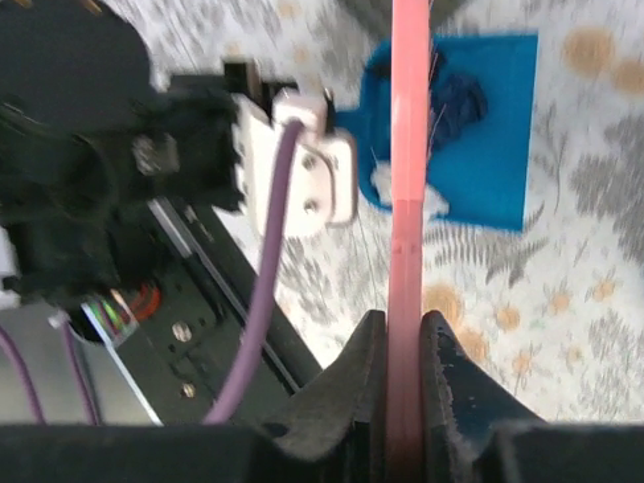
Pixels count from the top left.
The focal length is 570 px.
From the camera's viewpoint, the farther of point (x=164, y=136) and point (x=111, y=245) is point (x=111, y=245).
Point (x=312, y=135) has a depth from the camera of 24 cm.
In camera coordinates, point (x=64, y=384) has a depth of 60 cm.
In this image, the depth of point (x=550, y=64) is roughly 44 cm.
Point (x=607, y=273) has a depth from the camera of 42 cm.
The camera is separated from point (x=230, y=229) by 54 cm.
